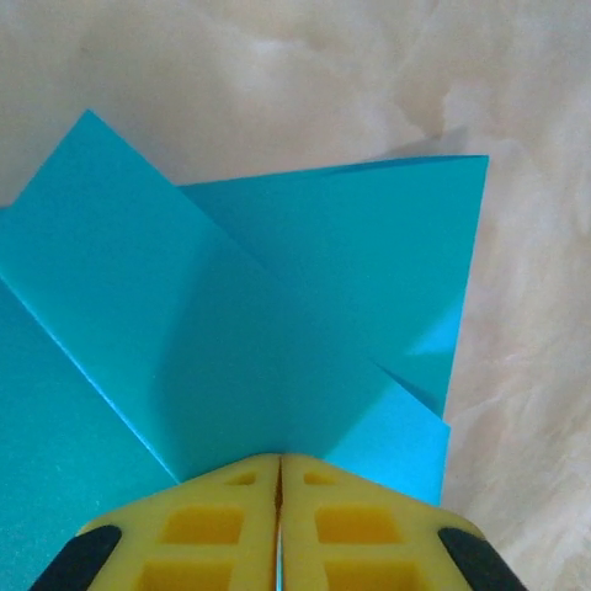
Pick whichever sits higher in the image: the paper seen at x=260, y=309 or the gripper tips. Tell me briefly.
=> In the image, the paper seen at x=260, y=309 appears higher than the gripper tips.
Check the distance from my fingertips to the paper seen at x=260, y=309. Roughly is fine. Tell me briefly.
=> The paper seen at x=260, y=309 is 4 centimeters away.
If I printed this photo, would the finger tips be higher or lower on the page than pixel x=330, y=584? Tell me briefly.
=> In the photo, the finger tips appear higher than pixel x=330, y=584.
